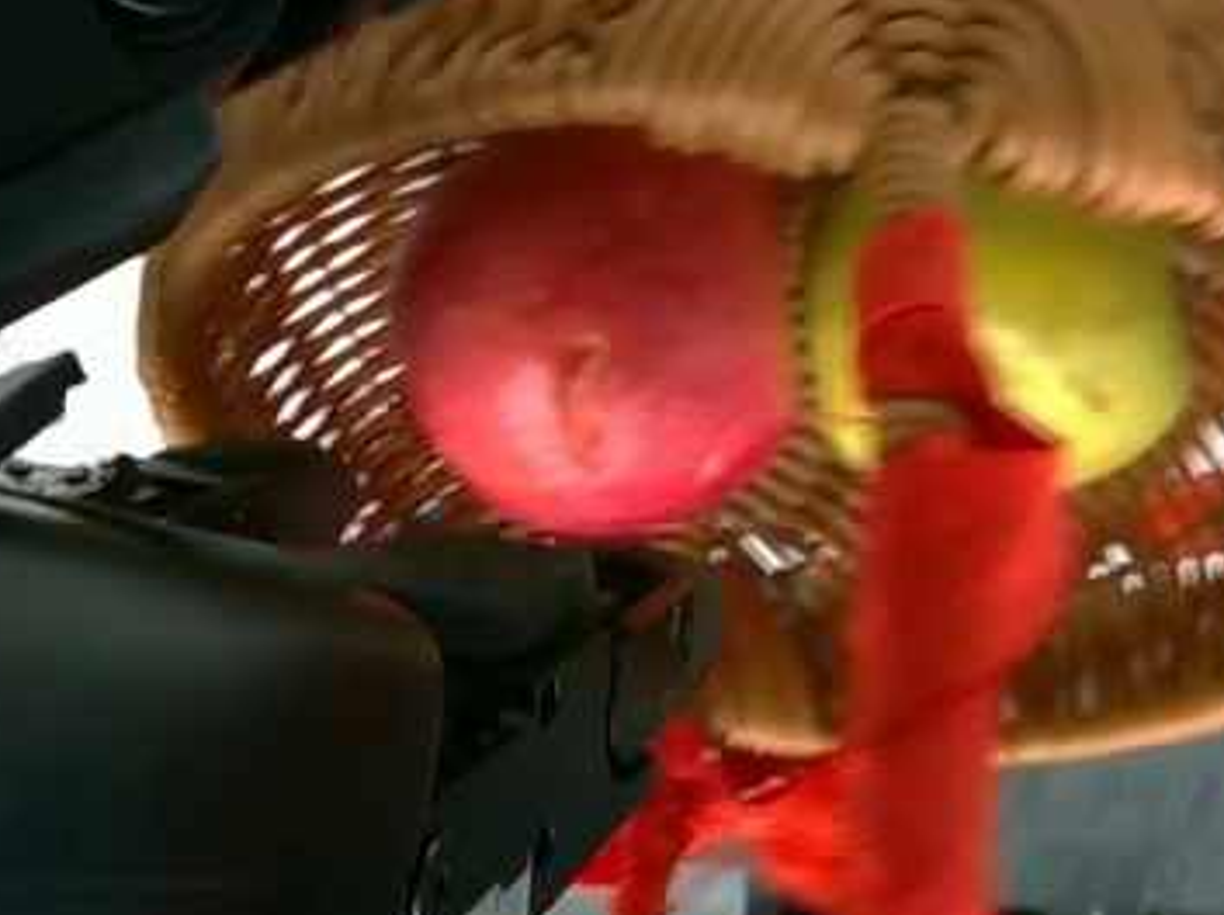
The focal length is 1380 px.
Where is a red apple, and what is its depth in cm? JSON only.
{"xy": [594, 282], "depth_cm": 19.5}
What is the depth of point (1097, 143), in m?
0.140
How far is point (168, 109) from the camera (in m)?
0.084
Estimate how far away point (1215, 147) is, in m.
0.144
